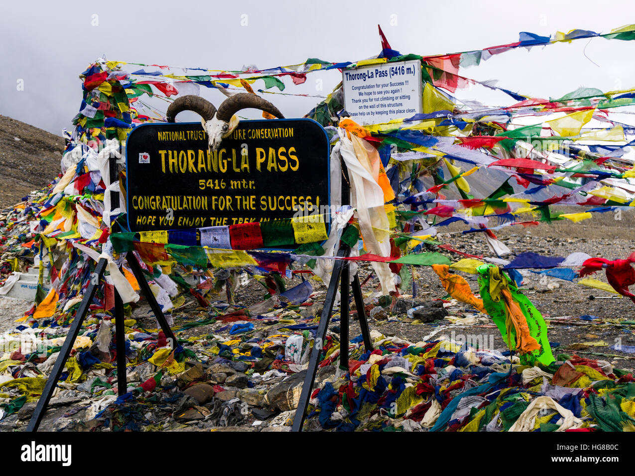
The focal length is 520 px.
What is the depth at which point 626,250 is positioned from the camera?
1495 centimetres

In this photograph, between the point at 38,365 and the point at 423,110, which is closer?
the point at 38,365

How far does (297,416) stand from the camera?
3.33 m

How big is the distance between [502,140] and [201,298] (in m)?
6.13

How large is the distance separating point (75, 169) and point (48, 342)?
245 centimetres

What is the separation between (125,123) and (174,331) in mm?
3370

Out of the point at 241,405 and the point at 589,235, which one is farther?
the point at 589,235

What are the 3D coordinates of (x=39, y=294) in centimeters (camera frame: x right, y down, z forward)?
(-461, 93, 858)

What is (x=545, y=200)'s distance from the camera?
333 cm

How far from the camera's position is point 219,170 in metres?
4.17

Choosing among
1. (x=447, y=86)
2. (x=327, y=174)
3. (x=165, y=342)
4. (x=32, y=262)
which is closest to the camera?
(x=327, y=174)

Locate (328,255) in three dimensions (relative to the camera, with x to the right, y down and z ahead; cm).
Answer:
(9, 13, 383)

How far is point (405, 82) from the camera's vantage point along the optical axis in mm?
7237

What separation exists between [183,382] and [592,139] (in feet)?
14.5

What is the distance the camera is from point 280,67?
24.5 ft

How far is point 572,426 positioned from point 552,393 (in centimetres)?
44

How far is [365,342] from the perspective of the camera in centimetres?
515

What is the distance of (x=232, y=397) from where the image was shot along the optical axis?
4.98 meters

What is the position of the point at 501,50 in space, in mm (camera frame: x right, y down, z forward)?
(2224, -2263, 6213)

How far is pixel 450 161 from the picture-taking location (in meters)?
7.04

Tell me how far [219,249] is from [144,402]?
197cm

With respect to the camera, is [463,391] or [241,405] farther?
[241,405]

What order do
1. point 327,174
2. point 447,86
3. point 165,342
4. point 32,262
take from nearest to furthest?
1. point 327,174
2. point 165,342
3. point 447,86
4. point 32,262
